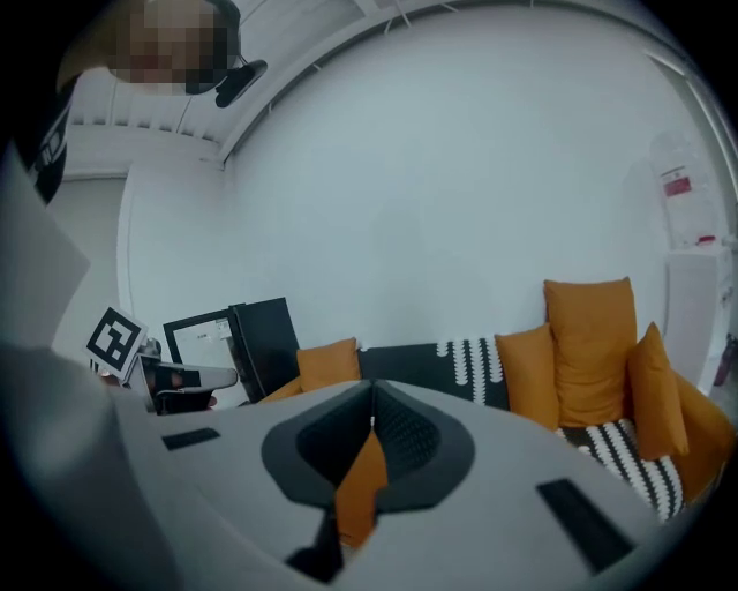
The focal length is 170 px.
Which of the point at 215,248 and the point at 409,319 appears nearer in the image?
the point at 409,319

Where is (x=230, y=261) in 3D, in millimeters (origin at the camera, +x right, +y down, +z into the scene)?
(-1269, -310, 1321)

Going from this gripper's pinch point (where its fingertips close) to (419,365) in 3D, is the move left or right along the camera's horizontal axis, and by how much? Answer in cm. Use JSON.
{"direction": "right", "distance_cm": 21.1}

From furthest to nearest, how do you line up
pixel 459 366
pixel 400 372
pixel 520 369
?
pixel 400 372, pixel 459 366, pixel 520 369

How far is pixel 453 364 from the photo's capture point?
2.027 ft

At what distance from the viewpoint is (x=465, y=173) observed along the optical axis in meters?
0.551

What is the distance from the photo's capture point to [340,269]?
2.897 feet

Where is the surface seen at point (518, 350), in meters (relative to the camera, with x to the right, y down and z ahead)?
(0.474, 0.175, 0.448)

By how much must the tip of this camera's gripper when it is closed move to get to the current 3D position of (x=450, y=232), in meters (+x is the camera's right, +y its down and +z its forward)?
(0.317, -0.298, 0.516)

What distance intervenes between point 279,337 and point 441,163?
1.274 meters

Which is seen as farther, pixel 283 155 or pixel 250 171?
pixel 250 171

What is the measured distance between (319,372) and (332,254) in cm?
60.7

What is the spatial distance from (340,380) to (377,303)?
0.404 metres

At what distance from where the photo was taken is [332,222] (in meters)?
0.861

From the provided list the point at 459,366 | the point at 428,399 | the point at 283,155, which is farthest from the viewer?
the point at 283,155

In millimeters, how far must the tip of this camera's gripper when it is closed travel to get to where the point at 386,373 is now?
714

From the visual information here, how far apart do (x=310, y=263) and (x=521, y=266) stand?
3.320 feet

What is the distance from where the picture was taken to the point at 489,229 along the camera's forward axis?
554 mm

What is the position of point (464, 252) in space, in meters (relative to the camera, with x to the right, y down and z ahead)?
(0.358, -0.166, 0.612)

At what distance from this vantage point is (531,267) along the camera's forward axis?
19.82 inches

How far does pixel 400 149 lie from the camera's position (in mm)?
641

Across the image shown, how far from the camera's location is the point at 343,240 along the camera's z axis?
84.9 centimetres

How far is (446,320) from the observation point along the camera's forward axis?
26.75 inches

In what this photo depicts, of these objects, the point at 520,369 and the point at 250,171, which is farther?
the point at 250,171

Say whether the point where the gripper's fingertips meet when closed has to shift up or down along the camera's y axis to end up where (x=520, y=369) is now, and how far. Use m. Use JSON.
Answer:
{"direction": "down", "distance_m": 0.179}

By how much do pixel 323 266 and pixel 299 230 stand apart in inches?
11.61

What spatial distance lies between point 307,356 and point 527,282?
3.497 feet
